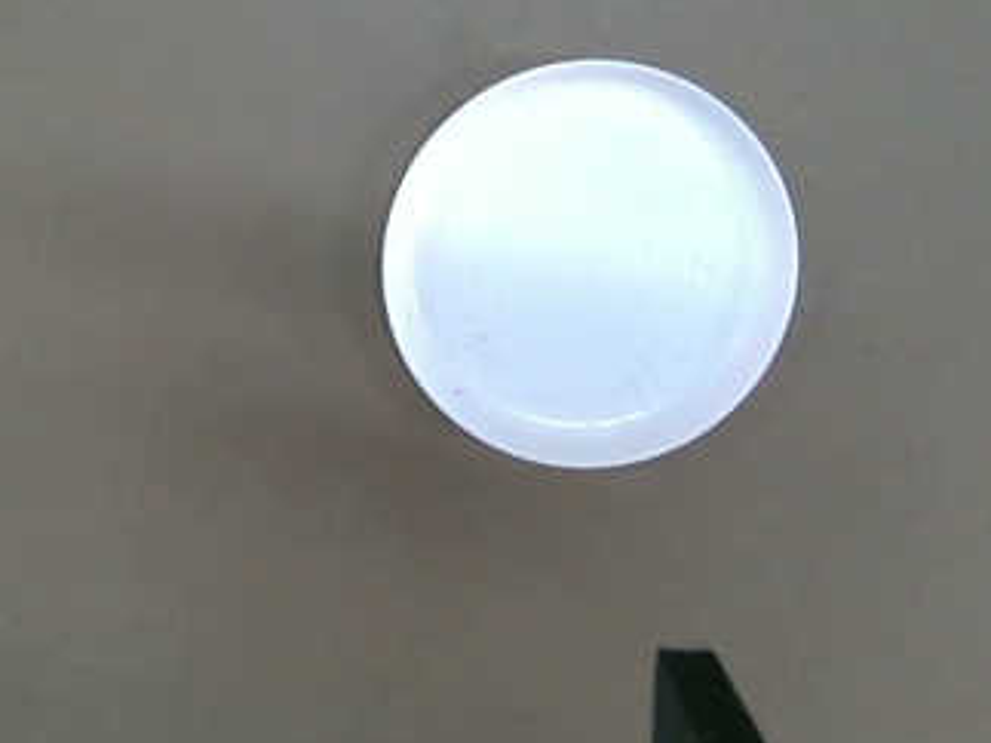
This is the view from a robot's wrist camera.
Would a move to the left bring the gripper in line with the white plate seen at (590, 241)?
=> Nope
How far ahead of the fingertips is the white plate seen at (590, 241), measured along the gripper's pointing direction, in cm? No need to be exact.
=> Around 38 centimetres
